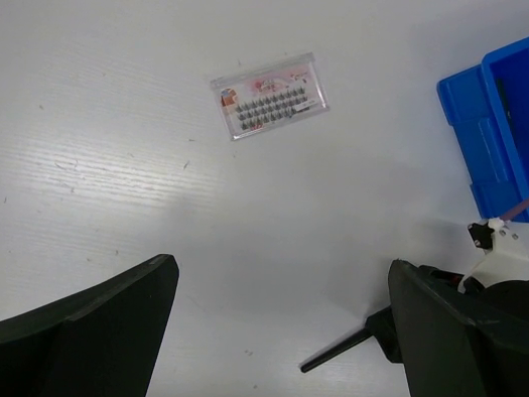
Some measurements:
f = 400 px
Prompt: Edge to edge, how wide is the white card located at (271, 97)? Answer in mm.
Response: Approximately 65 mm.

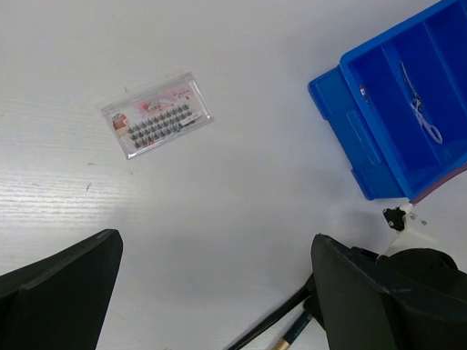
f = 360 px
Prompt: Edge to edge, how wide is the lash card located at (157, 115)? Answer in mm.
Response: Approximately 67 mm.

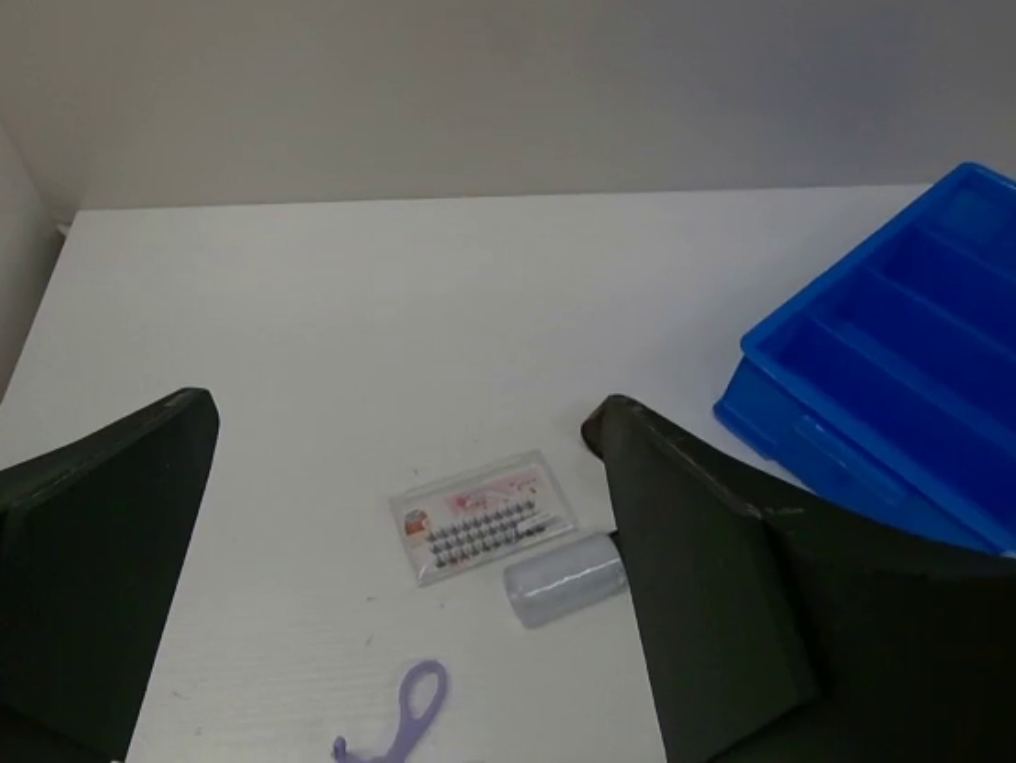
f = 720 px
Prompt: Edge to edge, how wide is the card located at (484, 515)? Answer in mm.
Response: Approximately 64 mm.

